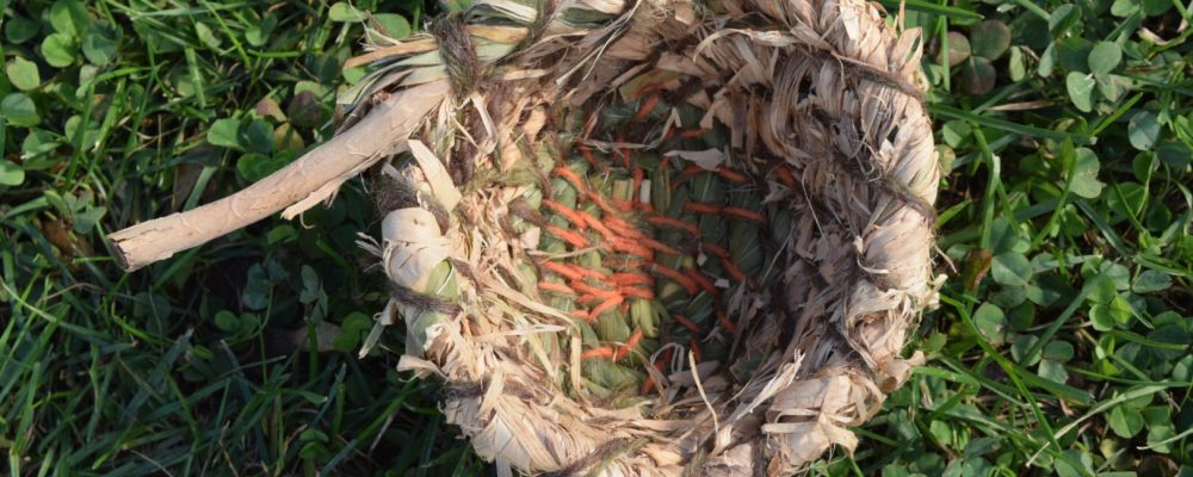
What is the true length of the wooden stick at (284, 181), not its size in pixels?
I'd put the wooden stick at (284, 181) at 0.085 meters.
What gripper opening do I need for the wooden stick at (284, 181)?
Maybe 0.011 meters.
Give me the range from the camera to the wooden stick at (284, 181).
It's roughly 0.411 meters from the lens.
